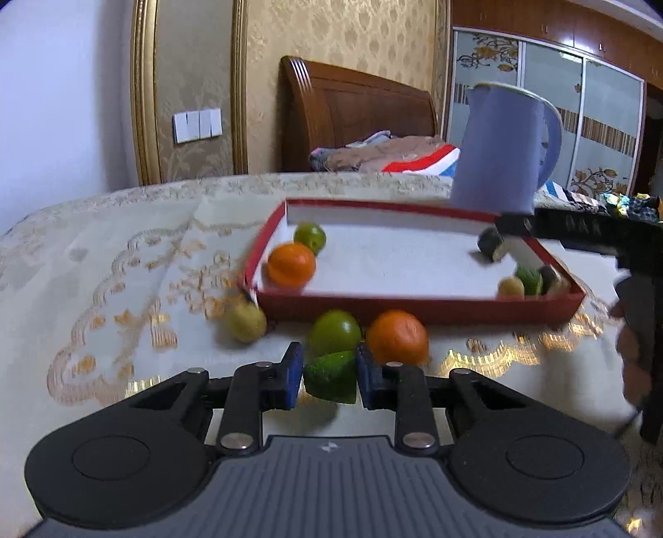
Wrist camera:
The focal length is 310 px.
Query: Find the distance between the yellow fruit at (246, 323) and the camera. (in centimeters)
Result: 20.9
Query: Can you estimate how wide the yellow fruit at (246, 323) actually is, in centimeters?
Result: 2.8
Query: Do you think the blue electric kettle at (503, 148) or the green round fruit at (310, 236) is closer to the camera?
Result: green round fruit
Query: I need the actual distance from the yellow fruit at (246, 323) to the wooden headboard at (352, 107), not the on-screen one. (in centimeters)
Result: 144.2
